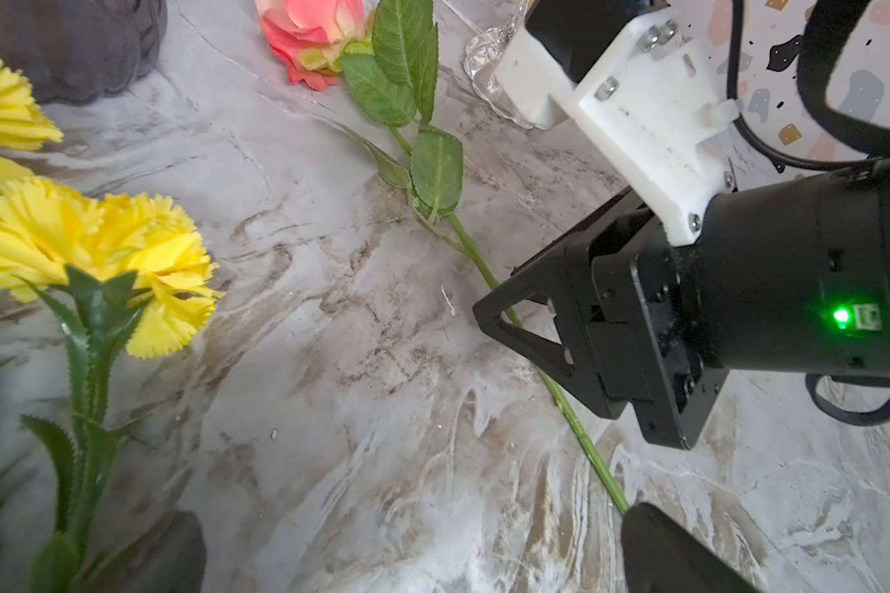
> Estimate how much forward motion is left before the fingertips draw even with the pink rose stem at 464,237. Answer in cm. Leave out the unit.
17.8
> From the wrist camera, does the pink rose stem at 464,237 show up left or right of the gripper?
right
